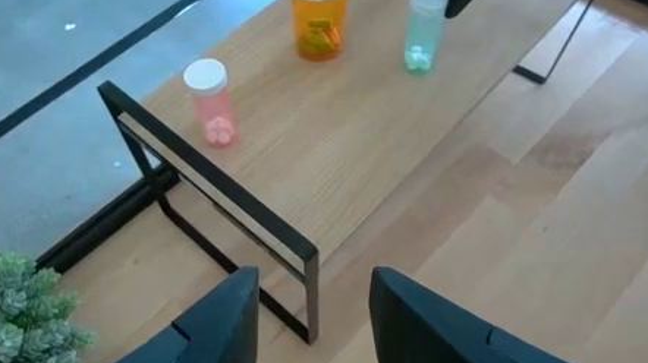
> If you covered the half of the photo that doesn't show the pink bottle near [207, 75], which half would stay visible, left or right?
left
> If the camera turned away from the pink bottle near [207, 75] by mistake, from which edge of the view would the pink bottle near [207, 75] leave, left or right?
left
